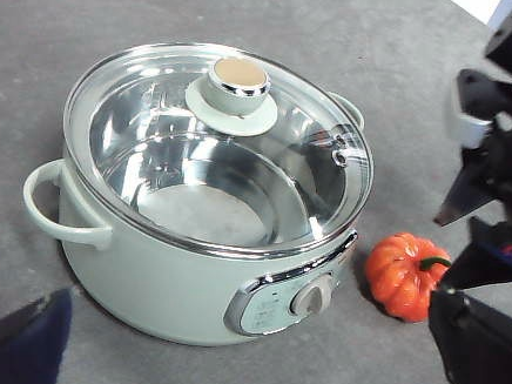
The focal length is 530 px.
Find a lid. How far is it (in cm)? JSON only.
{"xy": [235, 176], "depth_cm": 54.5}
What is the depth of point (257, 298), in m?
0.364
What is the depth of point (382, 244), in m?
0.503
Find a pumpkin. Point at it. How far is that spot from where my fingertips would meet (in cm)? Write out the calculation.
Where the fingertips would meet: pixel (252, 303), depth: about 13.3 cm
Pumpkin: pixel (404, 268), depth: about 47.8 cm
Ahead = object depth - fingertip depth = 47.8 - 13.3 = 34.5 cm
Right of the fingertips: about 13.6 cm
Down from the fingertips: about 3.8 cm
Straight-line distance = sqrt(ahead^2 + right^2 + down^2) = sqrt(34.5^2 + 13.6^2 + 3.8^2) = 37.3 cm
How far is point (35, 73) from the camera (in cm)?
63.2
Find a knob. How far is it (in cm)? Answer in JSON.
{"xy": [312, 297], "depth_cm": 38.7}
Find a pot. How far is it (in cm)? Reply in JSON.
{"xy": [211, 174], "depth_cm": 54.8}
